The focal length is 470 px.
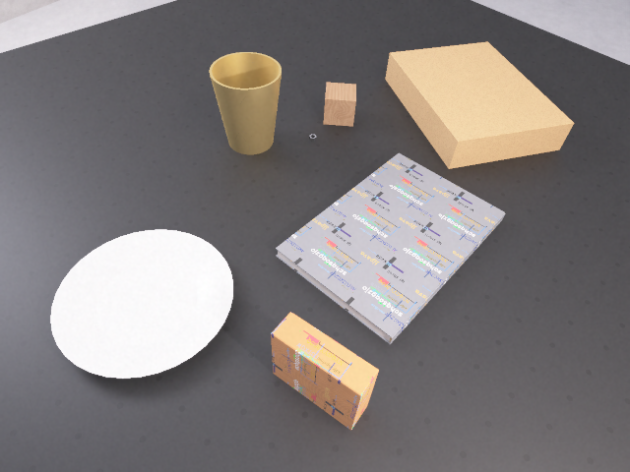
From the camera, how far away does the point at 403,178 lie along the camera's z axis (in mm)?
616

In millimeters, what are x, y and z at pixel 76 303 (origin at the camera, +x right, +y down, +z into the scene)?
(-242, 68, 476)

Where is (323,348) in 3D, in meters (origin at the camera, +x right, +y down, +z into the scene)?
(0.007, 0.092, 0.382)

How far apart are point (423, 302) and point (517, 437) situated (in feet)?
0.485

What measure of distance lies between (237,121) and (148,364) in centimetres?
32.3

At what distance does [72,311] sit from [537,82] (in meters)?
0.796

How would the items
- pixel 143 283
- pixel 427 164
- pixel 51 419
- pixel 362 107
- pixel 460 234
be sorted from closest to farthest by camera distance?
1. pixel 51 419
2. pixel 143 283
3. pixel 460 234
4. pixel 427 164
5. pixel 362 107

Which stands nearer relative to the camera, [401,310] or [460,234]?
[401,310]

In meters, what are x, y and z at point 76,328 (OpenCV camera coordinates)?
(-0.232, 0.090, 0.457)

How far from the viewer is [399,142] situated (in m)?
0.690

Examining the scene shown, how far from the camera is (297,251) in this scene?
0.529 metres

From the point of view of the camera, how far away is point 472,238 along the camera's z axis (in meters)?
0.552

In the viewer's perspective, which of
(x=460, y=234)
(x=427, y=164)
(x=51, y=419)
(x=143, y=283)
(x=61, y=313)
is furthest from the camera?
(x=427, y=164)

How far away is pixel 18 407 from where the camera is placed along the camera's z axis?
41.7 centimetres

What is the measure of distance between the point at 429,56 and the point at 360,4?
31.8cm

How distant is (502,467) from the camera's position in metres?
0.401

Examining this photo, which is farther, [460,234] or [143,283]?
[460,234]

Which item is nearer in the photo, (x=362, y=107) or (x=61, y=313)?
(x=61, y=313)

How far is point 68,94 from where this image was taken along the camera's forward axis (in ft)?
2.405

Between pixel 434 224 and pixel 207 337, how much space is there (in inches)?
11.55

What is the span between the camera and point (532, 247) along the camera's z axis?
566 millimetres

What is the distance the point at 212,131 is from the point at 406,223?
0.320 m

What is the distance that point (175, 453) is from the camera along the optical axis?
0.397 m
